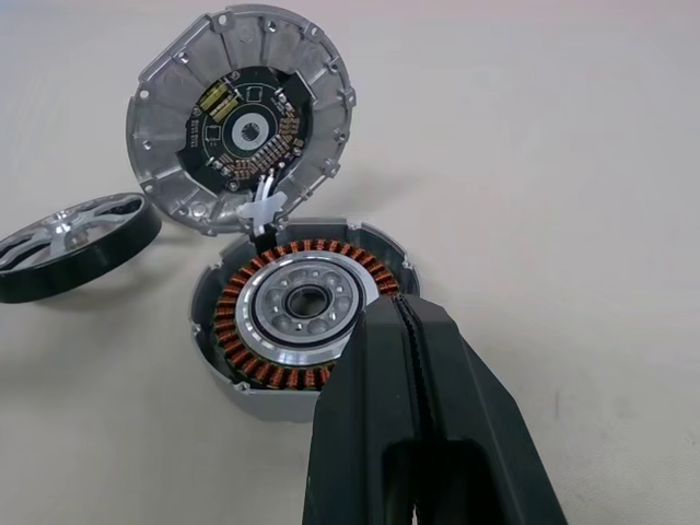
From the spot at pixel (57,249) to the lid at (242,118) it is 4.4 inches.
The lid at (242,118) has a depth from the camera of 6.5 inches.
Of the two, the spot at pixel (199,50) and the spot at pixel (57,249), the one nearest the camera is the spot at pixel (199,50).
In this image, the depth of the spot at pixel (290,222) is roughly 7.9 inches.
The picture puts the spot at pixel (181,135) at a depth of 6.0 inches.
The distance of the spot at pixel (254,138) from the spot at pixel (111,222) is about 3.5 inches.
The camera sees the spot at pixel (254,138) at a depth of 6.8 inches.
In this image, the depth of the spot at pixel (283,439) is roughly 6.1 inches.
